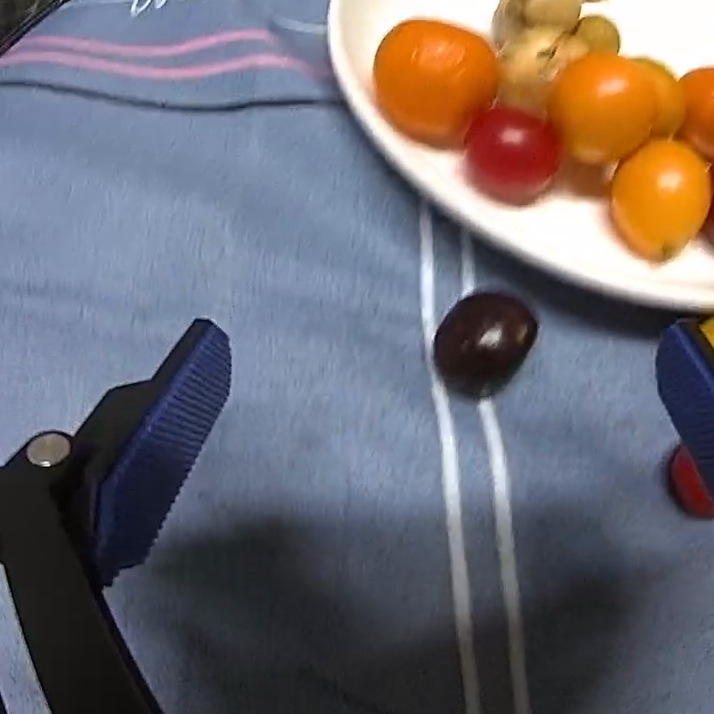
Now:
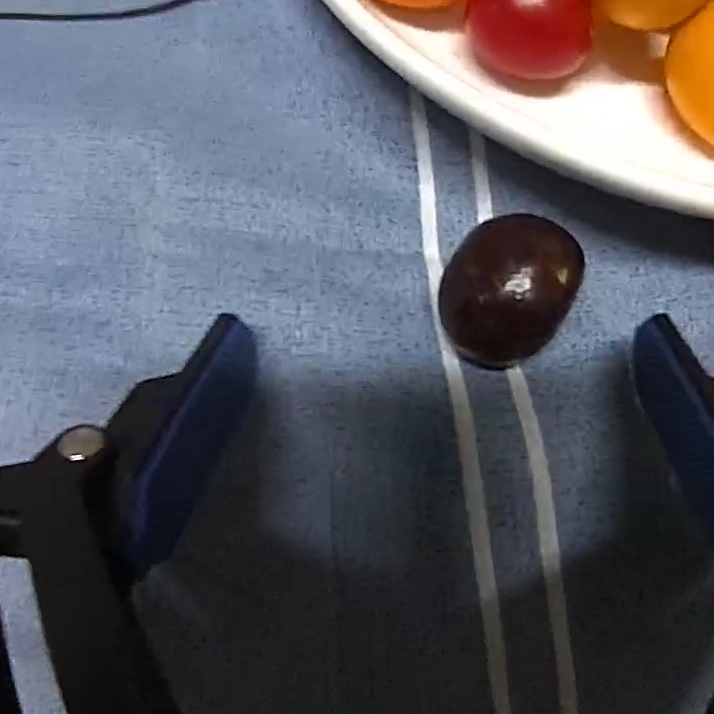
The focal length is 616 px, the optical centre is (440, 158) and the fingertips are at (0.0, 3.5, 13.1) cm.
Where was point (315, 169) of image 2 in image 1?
[345, 249]
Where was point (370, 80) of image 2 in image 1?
[390, 186]
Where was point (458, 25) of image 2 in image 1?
[458, 151]
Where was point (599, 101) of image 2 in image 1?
[559, 213]
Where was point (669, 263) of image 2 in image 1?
[603, 333]
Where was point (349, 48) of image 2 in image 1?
[375, 160]
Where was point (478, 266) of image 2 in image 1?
[461, 325]
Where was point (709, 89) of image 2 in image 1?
[642, 208]
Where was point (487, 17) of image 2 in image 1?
[479, 150]
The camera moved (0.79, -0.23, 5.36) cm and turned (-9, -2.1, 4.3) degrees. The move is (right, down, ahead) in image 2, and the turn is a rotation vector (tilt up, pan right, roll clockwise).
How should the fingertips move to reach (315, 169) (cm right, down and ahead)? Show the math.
In image 1: (345, 249)
Lens distortion: small
Without the rotation = (345, 249) rotated by (9, 2.1, -4.3) degrees = (372, 157)
Disparity in x = 372 − 315 = 57 px
Pixels from centre = 372 − 440 = -68 px
Depth = (focal length × move right − pixels from centre × move ahead) / disparity = (616 × 0.79 − (-68) × 5.36) / 57 = (486.64 − (-364.48)) / 57 = 851.12 / 57 = 14.9 cm
Right of the camera = (x − centre x) × depth / focal length = (315 − 440) × 14.9 / 616 = -3.0 cm
Down from the camera = (y − centre y) × depth / focal length = (169 − 158) × 14.9 / 616 = 0.3 cm
From the fingertips = (right, down, depth) − fingertips = (-3.0, 0.3, 14.9) − (0.0, 3.5, 13.1) = (-3.0, -3.2, 1.8) cm
Between the fingers? no
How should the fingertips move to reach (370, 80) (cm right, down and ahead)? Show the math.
In image 1: (390, 186)
Lens distortion: small
Without the rotation = (390, 186) rotated by (9, 2.1, -4.3) degrees = (411, 92)
Disparity in x = 411 − 370 = 41 px
Pixels from centre = 411 − 440 = -29 px
Depth = (focal length × move right − pixels from centre × move ahead) / disparity = (616 × 0.79 − (-29) × 5.36) / 41 = (486.64 − (-155.44)) / 41 = 642.08 / 41 = 15.7 cm
Right of the camera = (x − centre x) × depth / focal length = (370 − 440) × 15.7 / 616 = -1.8 cm
Down from the camera = (y − centre y) × depth / focal length = (80 − 158) × 15.7 / 616 = -2.0 cm
From the fingertips = (right, down, depth) − fingertips = (-1.8, -2.0, 15.7) − (0.0, 3.5, 13.1) = (-1.8, -5.5, 2.6) cm
Between the fingers? no
